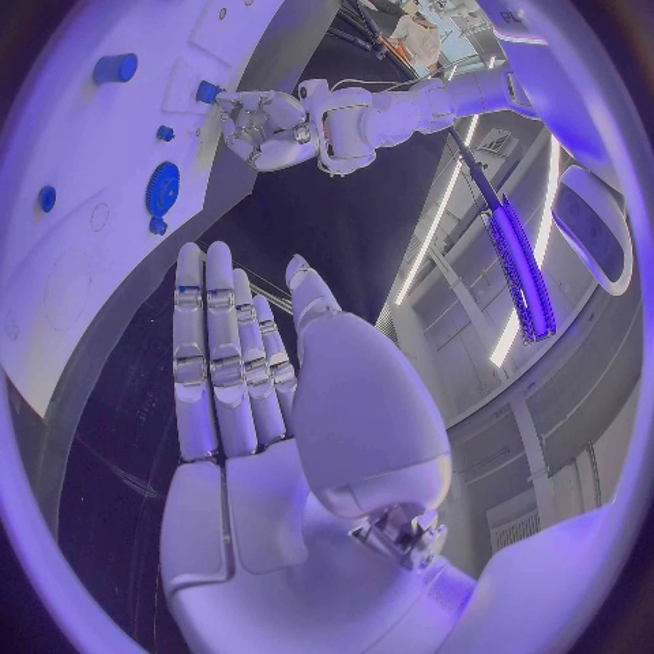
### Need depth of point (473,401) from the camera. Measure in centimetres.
About 188.6 centimetres.

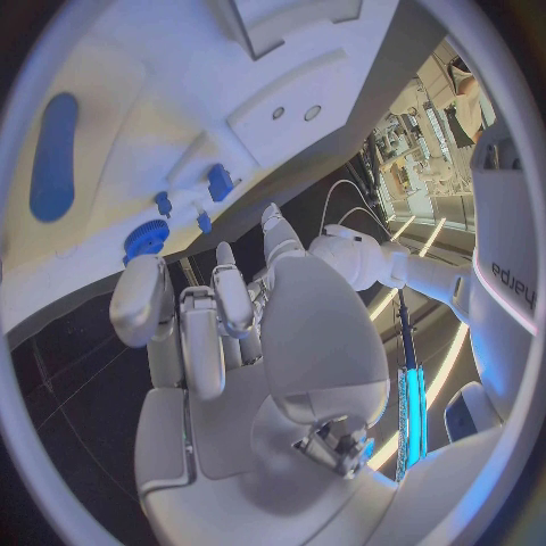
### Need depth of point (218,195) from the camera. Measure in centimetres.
About 14.0 centimetres.

